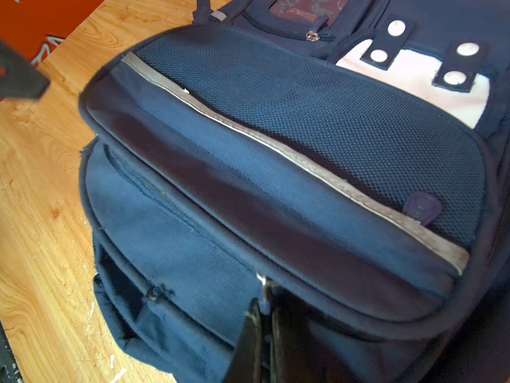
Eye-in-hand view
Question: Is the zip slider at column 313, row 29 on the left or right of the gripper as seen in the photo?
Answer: Right.

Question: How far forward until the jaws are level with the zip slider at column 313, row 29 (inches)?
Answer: 7.5 inches.

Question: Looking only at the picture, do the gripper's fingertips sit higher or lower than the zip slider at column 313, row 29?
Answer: Lower.

